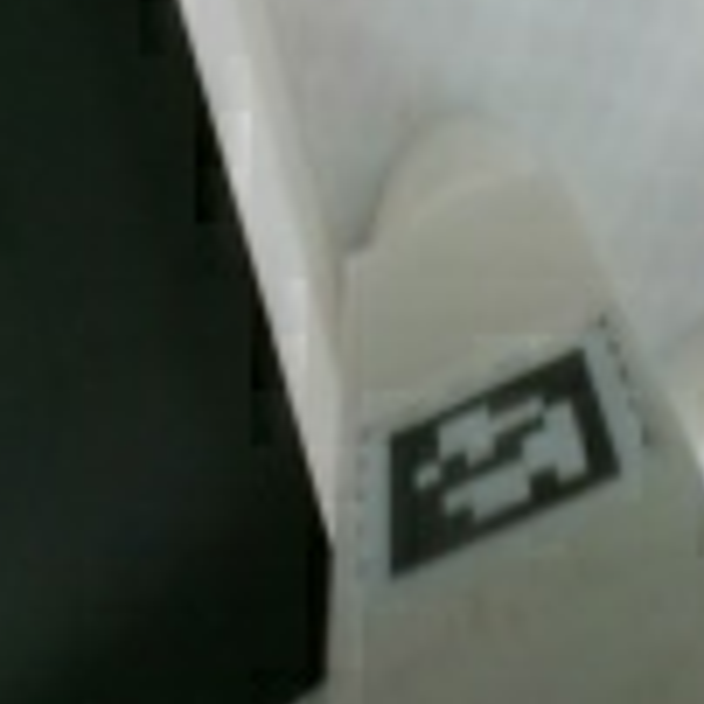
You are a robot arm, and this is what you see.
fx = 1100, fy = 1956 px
Is point x=519, y=73 more than 400mm from where the picture was taken? Return a boolean.
false

Does point x=226, y=310 sit beyond the 90mm mark from the camera? Return a boolean.
true

What is the Euclidean distance between point x=226, y=310 and point x=142, y=135? Answer in mm.
20mm

How much distance separates the camera from point x=602, y=442? Answer in mm.
96mm

What's the depth of point x=170, y=421 in this frame? Answer in mm.
188mm

Less than 500mm between the lens and point x=101, y=679? Return a boolean.
true

